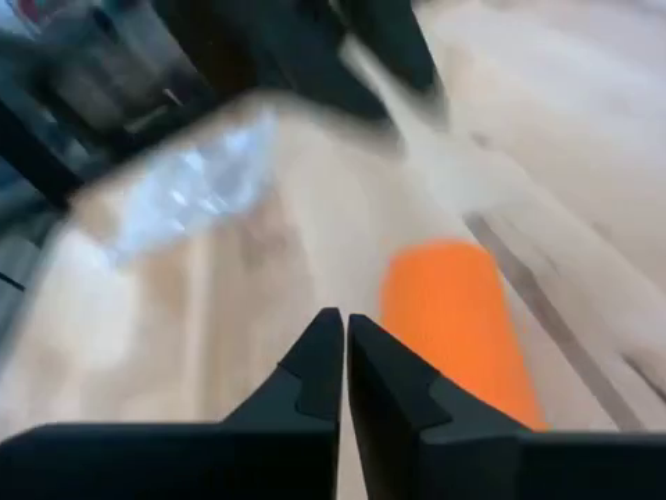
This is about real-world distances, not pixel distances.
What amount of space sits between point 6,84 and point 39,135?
0.197 feet

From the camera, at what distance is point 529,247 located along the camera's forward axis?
219 millimetres

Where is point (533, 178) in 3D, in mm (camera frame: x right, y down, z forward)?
(107, -38, 247)

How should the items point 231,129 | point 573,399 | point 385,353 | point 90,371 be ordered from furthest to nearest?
point 231,129
point 90,371
point 573,399
point 385,353

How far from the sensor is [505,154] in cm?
26.8

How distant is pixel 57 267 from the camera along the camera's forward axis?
1.366 ft

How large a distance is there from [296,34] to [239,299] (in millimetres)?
188

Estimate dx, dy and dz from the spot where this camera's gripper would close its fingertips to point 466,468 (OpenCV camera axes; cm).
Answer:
(1.1, 0.4, -6.1)

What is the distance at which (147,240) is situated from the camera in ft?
1.230

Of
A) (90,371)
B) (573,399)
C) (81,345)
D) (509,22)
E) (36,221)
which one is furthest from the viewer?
(36,221)

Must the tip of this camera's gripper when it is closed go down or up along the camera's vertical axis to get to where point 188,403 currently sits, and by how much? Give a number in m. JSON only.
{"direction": "down", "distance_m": 0.064}

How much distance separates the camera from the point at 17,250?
0.500m

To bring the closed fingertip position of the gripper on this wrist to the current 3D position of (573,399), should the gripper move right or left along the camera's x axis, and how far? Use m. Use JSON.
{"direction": "right", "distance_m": 0.083}

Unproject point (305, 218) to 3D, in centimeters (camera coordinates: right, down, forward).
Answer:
(-1.9, -2.1, 30.5)

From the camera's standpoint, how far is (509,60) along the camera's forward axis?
0.333 m

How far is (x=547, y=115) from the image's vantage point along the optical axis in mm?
276

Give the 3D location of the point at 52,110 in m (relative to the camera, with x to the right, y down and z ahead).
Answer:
(-0.309, -0.153, 0.472)

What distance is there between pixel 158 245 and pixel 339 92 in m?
0.290

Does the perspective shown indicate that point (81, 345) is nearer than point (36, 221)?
Yes

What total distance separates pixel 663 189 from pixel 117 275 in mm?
362

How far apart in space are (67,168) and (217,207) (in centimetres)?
28.1

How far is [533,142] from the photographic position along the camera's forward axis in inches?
10.46

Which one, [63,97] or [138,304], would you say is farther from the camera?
[63,97]

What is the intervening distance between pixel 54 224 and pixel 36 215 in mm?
59

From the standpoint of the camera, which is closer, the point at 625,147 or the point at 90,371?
the point at 625,147

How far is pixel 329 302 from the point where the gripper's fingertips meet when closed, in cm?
13.7

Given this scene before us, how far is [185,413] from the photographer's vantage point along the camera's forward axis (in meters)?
0.235
